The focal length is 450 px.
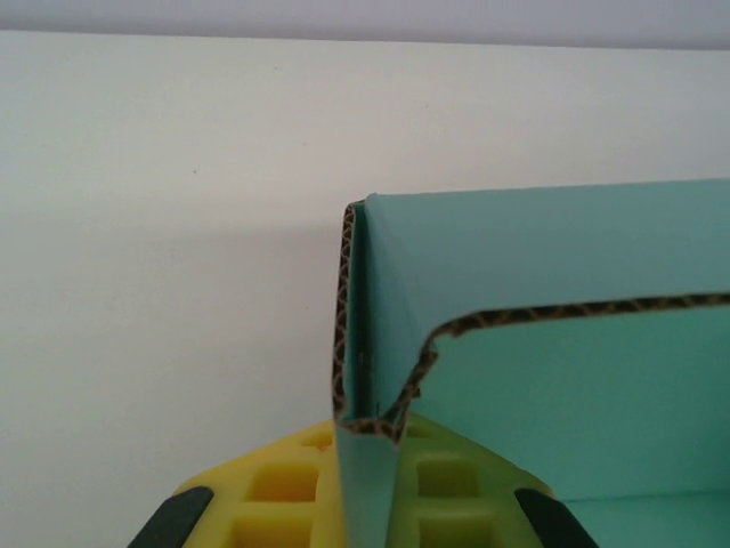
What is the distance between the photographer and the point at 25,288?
228mm

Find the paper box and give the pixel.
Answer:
[548,344]

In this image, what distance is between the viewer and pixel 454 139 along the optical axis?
35.4cm

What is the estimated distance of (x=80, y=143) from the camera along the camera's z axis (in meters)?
0.297

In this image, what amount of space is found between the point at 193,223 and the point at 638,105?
0.423m

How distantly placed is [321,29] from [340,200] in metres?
0.211

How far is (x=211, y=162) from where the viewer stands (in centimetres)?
30.2

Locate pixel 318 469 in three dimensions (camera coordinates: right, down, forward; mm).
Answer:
(-7, 31, 71)

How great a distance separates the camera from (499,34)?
0.452 meters

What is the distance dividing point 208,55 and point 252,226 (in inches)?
7.94

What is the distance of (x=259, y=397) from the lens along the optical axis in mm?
210

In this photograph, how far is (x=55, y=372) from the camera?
205 mm

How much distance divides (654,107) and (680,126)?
3.1cm

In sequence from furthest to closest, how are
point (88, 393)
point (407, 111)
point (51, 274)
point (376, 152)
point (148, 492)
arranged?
1. point (407, 111)
2. point (376, 152)
3. point (51, 274)
4. point (88, 393)
5. point (148, 492)

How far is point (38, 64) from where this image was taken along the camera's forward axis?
34.1 centimetres

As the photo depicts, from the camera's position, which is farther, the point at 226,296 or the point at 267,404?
the point at 226,296

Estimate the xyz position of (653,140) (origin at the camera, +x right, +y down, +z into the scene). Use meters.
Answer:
(0.260, -0.118, 0.394)
